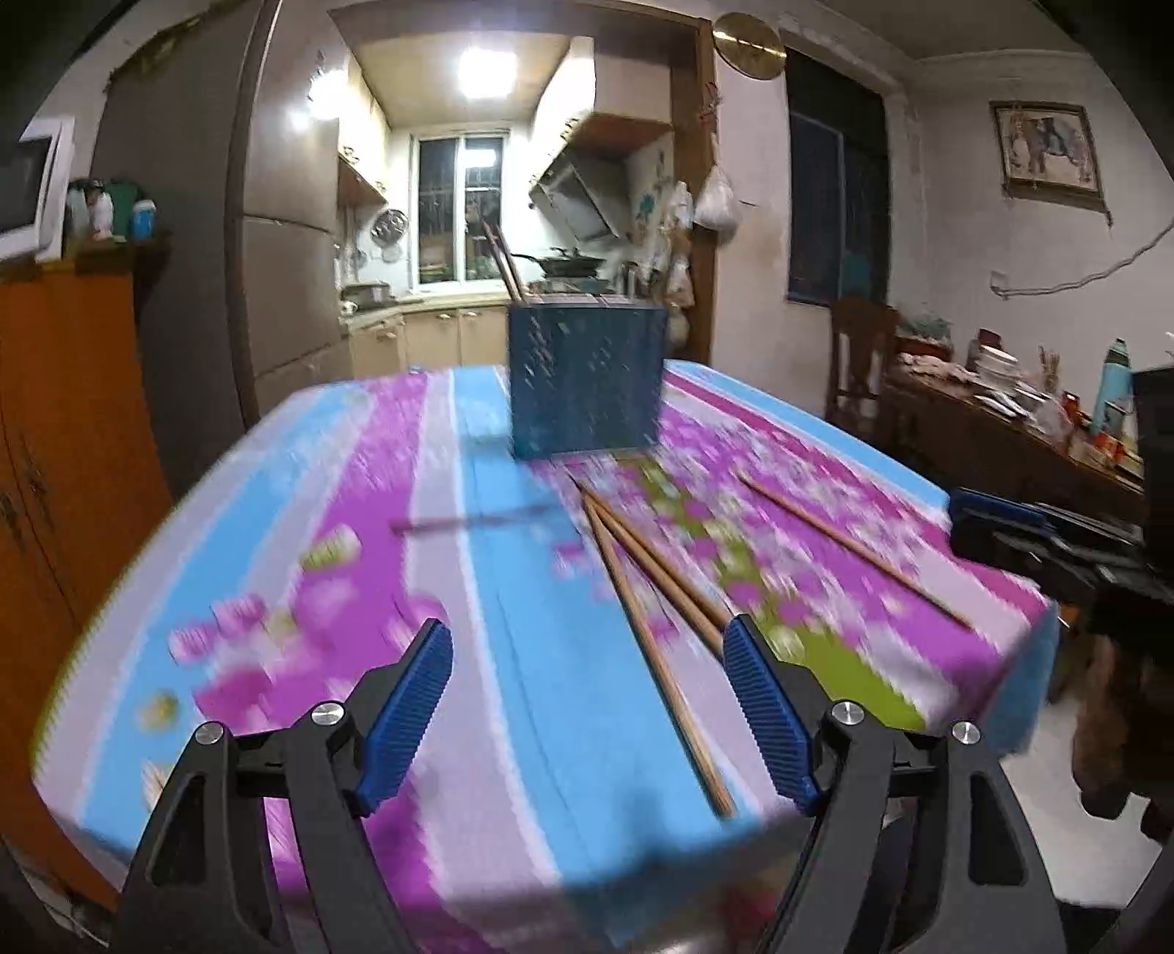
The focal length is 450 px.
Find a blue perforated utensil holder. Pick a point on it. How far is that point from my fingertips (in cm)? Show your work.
Where the fingertips would meet: at (584, 617), depth ≈ 13.1 cm
Blue perforated utensil holder: at (588, 382), depth ≈ 38.3 cm
Forward = object depth - fingertip depth = 38.3 - 13.1 = 25.2 cm
Right of the fingertips ≈ 0.3 cm
Down from the fingertips ≈ -13.6 cm
Distance = √(forward² + right² + down²) = √(25.2² + 0.3² + (-13.6)²) = 28.6 cm
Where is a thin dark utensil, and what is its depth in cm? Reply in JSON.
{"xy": [470, 522], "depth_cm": 31.4}
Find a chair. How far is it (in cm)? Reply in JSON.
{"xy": [859, 353], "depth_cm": 178.1}
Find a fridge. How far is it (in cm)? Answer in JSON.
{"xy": [287, 221], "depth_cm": 73.6}
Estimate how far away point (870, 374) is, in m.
1.824
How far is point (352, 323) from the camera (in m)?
1.596
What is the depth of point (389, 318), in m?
2.372
